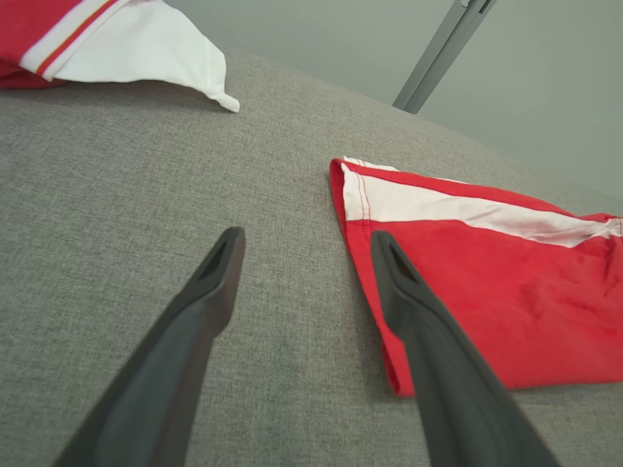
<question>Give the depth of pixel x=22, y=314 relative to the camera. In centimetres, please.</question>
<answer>11.1</answer>
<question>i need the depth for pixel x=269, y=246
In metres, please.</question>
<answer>0.169</answer>
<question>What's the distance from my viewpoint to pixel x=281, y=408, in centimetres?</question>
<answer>12.8</answer>
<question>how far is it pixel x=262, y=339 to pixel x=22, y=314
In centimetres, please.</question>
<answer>9.4</answer>
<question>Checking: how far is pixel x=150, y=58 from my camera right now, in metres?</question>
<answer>0.192</answer>
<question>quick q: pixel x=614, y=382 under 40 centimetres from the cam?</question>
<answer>Yes.</answer>
